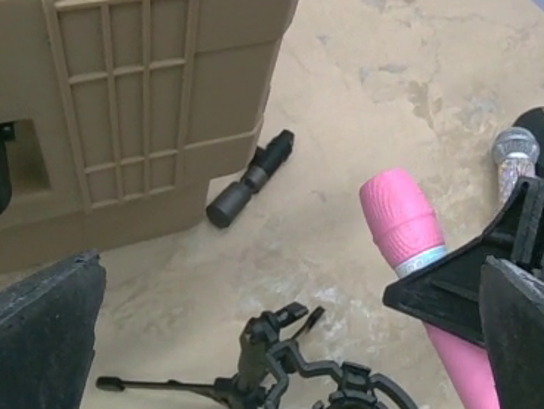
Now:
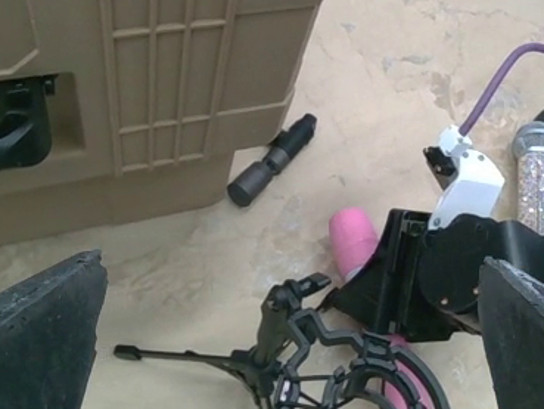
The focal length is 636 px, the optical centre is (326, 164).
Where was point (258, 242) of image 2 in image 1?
[239, 264]
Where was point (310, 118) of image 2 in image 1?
[287, 134]
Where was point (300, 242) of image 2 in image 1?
[281, 261]
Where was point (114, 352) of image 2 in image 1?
[96, 384]
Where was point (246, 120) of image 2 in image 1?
[216, 150]
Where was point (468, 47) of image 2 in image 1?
[444, 54]
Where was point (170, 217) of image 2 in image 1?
[149, 242]
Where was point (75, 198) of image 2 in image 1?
[50, 230]
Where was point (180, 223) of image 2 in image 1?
[160, 248]
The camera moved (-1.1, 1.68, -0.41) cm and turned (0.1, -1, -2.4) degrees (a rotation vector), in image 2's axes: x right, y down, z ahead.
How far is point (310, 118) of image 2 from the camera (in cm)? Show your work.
Same point in image 1: (287, 134)
Lens distortion: small
Corrected for the turn = (287, 134) rotated by (-0.1, 1, 2.4) degrees = (299, 134)
Shift in y = 134 - 118 = 16 px
Pixels from centre = 134 - 164 = -30 px
Depth = (focal length * move down - pixels from centre * move ahead) / shift = (636 * 1.68 - (-30) * (-0.41)) / 16 = (1068.48 - 12.3) / 16 = 1056.18 / 16 = 66.0 cm
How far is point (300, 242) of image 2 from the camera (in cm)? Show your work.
Same point in image 1: (281, 261)
Lens distortion: small
Corrected for the turn = (281, 261) rotated by (-0.1, 1, 2.4) degrees = (288, 260)
Shift in y = 260 - 242 = 18 px
Pixels from centre = 260 - 164 = 96 px
Depth = (focal length * move down - pixels from centre * move ahead) / shift = (636 * 1.68 - 96 * (-0.41)) / 18 = (1068.48 - (-39.36)) / 18 = 1107.84 / 18 = 61.5 cm
